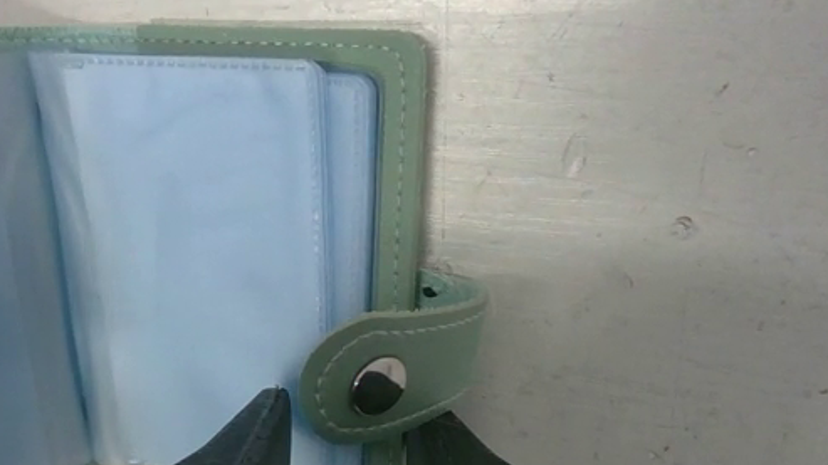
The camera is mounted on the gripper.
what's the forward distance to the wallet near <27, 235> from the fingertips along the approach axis about 1.2 in
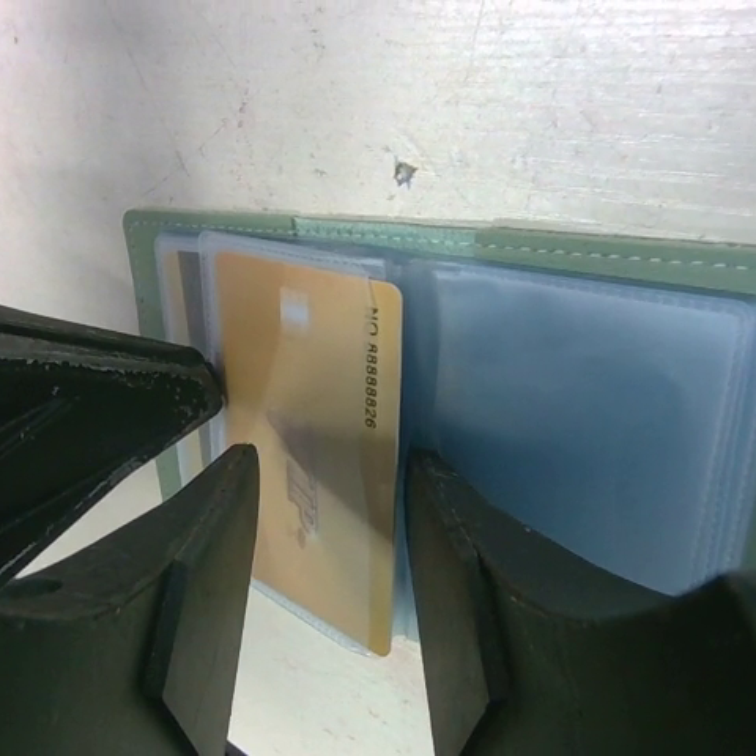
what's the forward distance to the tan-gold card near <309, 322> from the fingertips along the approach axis about 0.8 in
